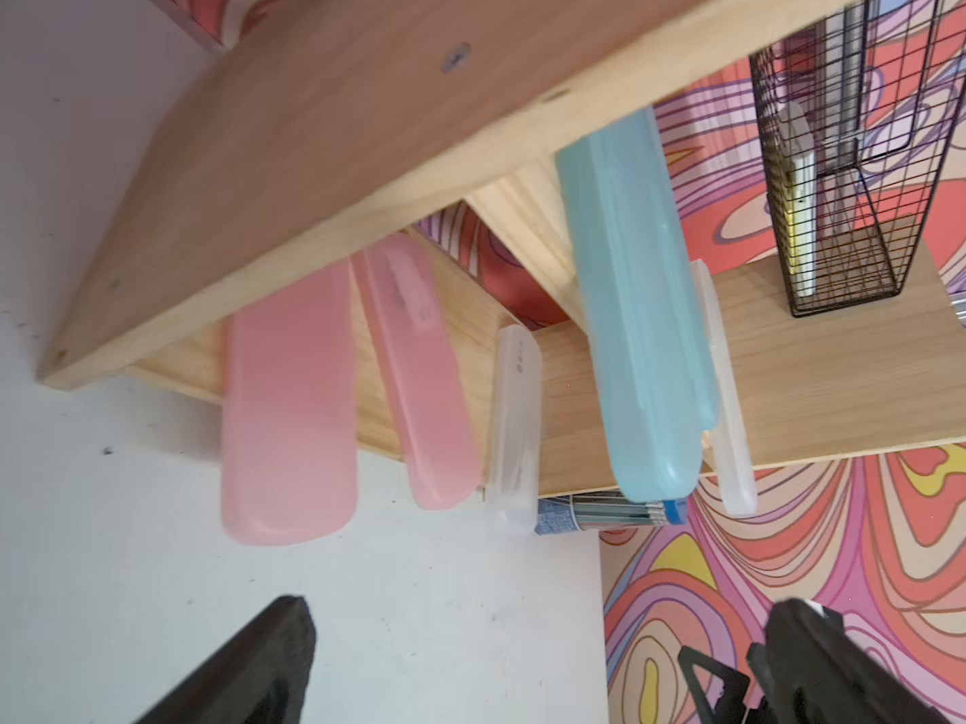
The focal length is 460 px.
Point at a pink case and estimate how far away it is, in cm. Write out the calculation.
Position in the image: (288, 403)
Endpoints: (223, 403), (354, 403)
Apparent size = 354 − 223 = 131 px
Actual size ≈ 7.4 cm
Depth = focal length × actual size / apparent size = 460 × 7.4 / 131 = 26.0 cm
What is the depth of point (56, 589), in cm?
22.3
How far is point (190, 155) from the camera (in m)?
0.239
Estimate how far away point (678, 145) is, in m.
0.497
